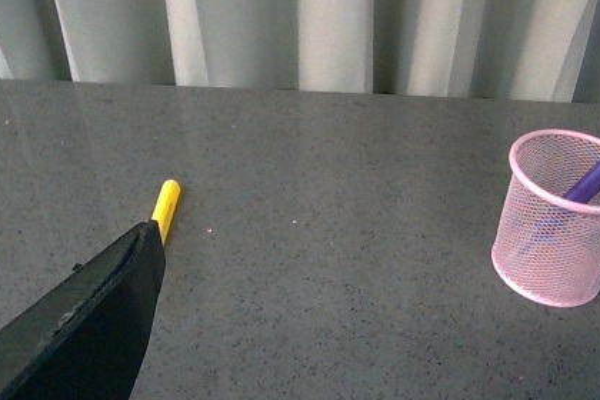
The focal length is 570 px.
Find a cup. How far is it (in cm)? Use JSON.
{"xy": [555, 243], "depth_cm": 37.9}
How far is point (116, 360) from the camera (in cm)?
8.3
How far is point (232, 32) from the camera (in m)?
0.643
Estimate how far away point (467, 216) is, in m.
0.489
